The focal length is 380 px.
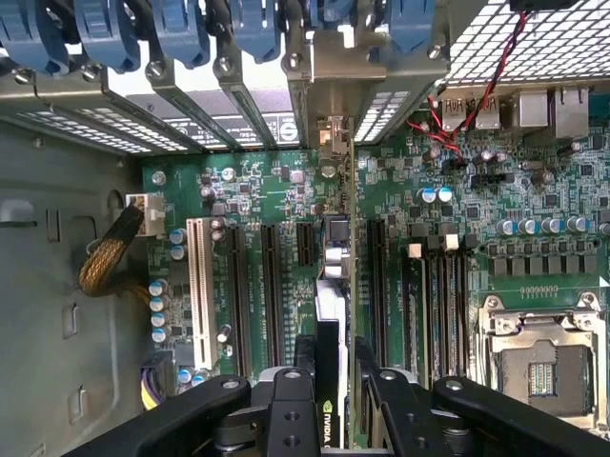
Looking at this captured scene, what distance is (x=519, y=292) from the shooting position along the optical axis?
0.219 meters

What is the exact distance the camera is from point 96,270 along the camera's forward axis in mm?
154

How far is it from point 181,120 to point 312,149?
0.082 meters

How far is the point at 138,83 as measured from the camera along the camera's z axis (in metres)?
0.114

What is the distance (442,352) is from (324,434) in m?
0.103

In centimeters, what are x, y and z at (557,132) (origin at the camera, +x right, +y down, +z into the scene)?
(12.6, -5.0, 18.7)

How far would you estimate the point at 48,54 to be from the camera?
10.0 centimetres

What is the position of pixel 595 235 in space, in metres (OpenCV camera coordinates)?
(0.169, 0.002, 0.217)

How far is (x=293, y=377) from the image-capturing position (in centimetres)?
11.3

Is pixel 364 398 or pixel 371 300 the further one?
pixel 371 300

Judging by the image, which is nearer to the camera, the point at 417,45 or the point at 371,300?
the point at 417,45

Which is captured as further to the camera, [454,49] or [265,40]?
[454,49]

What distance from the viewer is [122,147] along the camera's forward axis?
18.8 centimetres

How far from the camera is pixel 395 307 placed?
0.727 ft

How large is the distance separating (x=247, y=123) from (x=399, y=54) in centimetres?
7.5

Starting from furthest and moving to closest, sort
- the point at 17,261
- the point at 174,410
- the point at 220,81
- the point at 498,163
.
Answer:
the point at 498,163
the point at 17,261
the point at 220,81
the point at 174,410

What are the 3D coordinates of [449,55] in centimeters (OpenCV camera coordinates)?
(4.2, -5.2, 10.9)

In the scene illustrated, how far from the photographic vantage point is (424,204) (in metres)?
0.218

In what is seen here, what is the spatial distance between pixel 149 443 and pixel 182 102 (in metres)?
0.102

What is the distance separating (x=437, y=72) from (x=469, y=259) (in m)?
0.139

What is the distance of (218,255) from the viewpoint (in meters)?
0.220

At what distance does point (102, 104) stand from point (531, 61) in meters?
0.167

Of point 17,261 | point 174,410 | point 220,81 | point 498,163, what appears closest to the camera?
point 174,410
